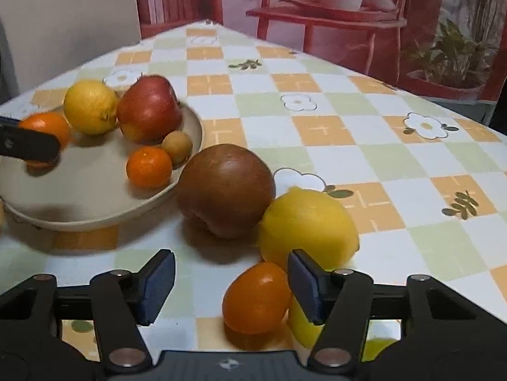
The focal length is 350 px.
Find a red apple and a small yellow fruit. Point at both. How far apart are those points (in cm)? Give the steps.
Red apple: at (149, 111), depth ≈ 28.3 cm
Small yellow fruit: at (177, 143), depth ≈ 28.8 cm
Gap across the image ≈ 3.6 cm
Depth gap = 28.8 − 28.3 = 0.5 cm
Total distance = √(gap across the image² + depth gap²) = √(3.6² + 0.5²) = 3.6 cm
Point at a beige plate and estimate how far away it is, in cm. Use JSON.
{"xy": [84, 194], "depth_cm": 27.2}
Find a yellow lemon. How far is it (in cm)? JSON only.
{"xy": [305, 220], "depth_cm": 19.0}
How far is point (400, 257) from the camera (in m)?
0.225
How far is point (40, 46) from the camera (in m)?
1.111
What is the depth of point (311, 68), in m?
0.466
